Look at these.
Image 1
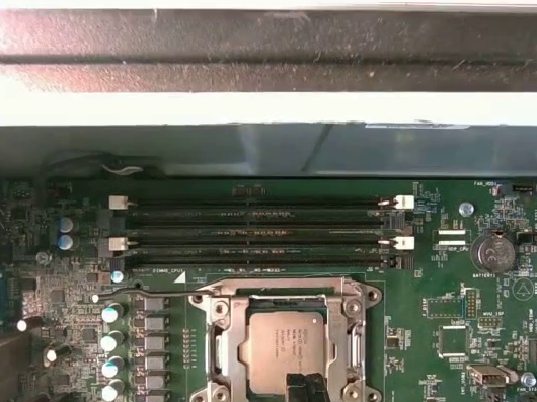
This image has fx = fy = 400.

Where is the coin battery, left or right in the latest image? right
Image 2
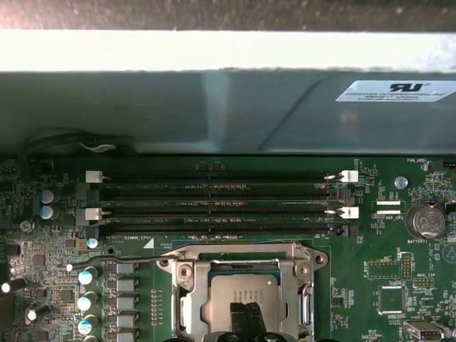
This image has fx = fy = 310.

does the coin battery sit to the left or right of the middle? right
